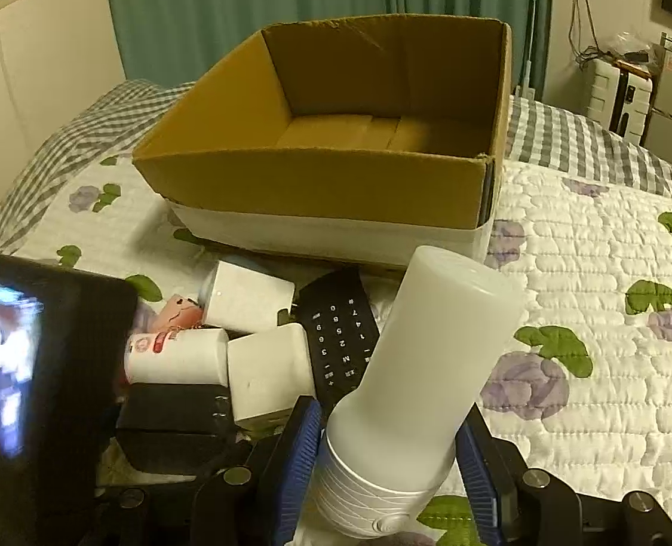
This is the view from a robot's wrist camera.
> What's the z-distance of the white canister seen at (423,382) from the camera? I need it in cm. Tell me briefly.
Looks like 8.7 cm.
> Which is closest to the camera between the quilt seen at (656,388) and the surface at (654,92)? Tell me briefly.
I'd say the quilt seen at (656,388).
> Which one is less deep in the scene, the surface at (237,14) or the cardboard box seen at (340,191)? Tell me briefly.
The cardboard box seen at (340,191), I think.
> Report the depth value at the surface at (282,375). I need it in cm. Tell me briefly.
Maybe 19.1 cm.
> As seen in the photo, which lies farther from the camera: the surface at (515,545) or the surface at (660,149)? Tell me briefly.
The surface at (660,149) lies farther out.
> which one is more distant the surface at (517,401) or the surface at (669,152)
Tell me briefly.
That would be the surface at (669,152).
